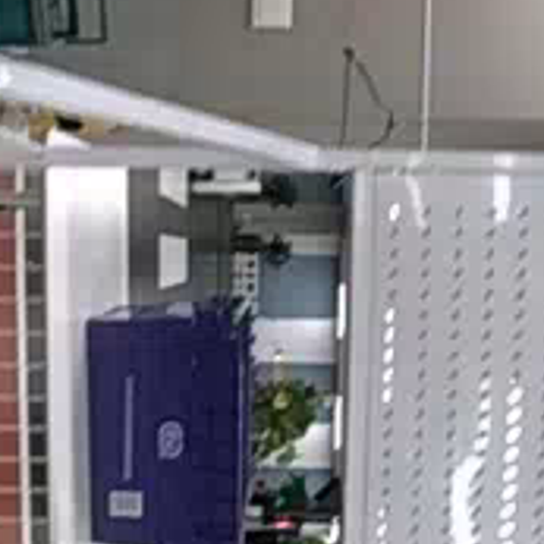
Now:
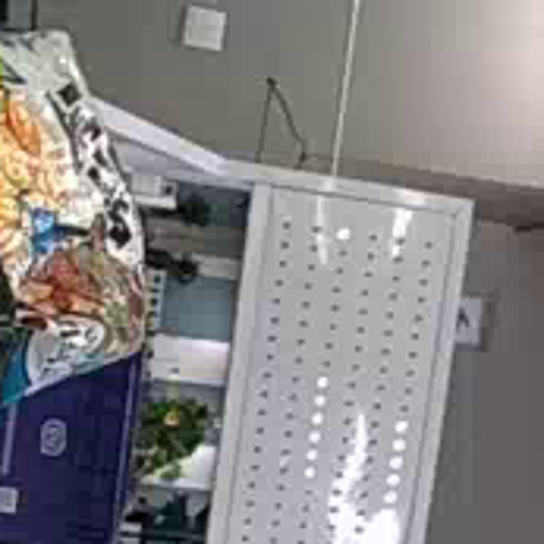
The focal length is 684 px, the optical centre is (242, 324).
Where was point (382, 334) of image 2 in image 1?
[512, 316]
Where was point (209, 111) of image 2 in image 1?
[288, 92]
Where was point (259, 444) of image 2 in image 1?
[389, 443]
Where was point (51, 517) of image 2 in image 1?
[177, 517]
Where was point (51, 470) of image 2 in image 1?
[172, 471]
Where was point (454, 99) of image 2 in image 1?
out of view
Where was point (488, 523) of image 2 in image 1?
out of view
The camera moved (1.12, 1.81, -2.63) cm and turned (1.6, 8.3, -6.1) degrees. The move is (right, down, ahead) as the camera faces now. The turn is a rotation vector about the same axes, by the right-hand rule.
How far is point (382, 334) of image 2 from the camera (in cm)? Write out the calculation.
Same point in image 1: (512, 316)
Lens distortion: small
Without the rotation = (512, 316) rotated by (-1.6, -8.3, 6.1) degrees = (402, 357)
Parallax in y = 357 - 334 = 23 px
Pixels from centre = 357 - 324 = 33 px
Depth = (focal length × move down - pixels from centre × move ahead) / parallax = (684 × 1.81 - 33 × (-2.63)) / 23 = (1238.04 - (-86.79)) / 23 = 1324.83 / 23 = 57.6 cm
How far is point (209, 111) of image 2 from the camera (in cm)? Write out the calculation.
Same point in image 1: (288, 92)
Lens distortion: small
Without the rotation = (288, 92) rotated by (-1.6, -8.3, 6.1) degrees = (212, 114)
Parallax in x = 212 - 209 = 3 px, too small to triangulate
Depth by eye ≈ 223.1 cm
